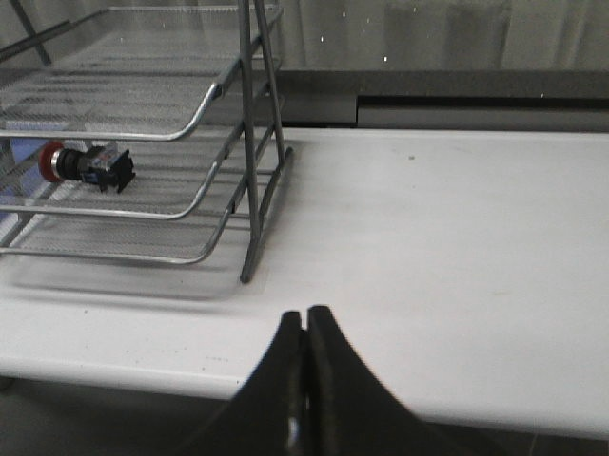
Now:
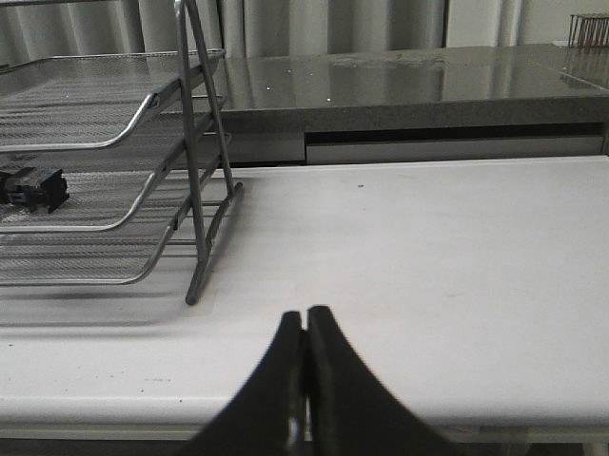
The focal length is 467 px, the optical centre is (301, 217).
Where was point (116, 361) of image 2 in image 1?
[179, 336]
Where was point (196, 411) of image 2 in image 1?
hidden
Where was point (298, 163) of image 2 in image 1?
[348, 126]
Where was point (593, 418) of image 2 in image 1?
out of view
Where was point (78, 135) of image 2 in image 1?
[145, 124]
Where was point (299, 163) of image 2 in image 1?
[349, 126]
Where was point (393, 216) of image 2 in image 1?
[443, 196]
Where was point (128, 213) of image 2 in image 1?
[192, 204]
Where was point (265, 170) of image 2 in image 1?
[315, 132]
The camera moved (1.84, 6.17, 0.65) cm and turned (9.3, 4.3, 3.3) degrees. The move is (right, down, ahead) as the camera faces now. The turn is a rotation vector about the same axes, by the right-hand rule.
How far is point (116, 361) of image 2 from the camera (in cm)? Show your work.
Same point in image 1: (179, 336)
Lens distortion: small
Corrected for the turn = (179, 336) rotated by (-9.3, -4.3, -3.3) degrees = (142, 434)
Parallax in y = 434 − 361 = 73 px
Pixels from centre = 434 − 217 = 217 px
Depth = (focal length × move down − pixels from centre × move ahead) ÷ parallax = (467 × 6.17 − 217 × 0.65) ÷ 73 = (2881.39 − 141.05) ÷ 73 = 2740.34 ÷ 73 = 37.5 cm
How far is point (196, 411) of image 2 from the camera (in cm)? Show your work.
Same point in image 1: hidden, so can't triangulate
Depth ≈ 33.6 cm
